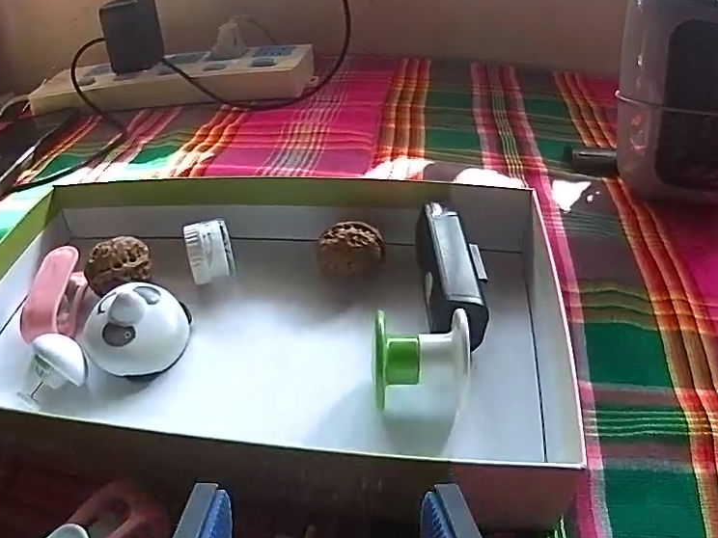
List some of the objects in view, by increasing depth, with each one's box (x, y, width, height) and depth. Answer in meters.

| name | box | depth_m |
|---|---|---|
| green and white spool | [373, 309, 98, 102] | 0.193 |
| black rectangular device | [416, 202, 73, 147] | 0.219 |
| white round toy | [77, 281, 113, 97] | 0.221 |
| pink plastic clip | [19, 246, 74, 97] | 0.234 |
| walnut | [316, 221, 70, 56] | 0.244 |
| walnut | [83, 235, 69, 61] | 0.245 |
| white bottle cap | [183, 219, 52, 66] | 0.250 |
| white power strip | [29, 44, 285, 71] | 0.421 |

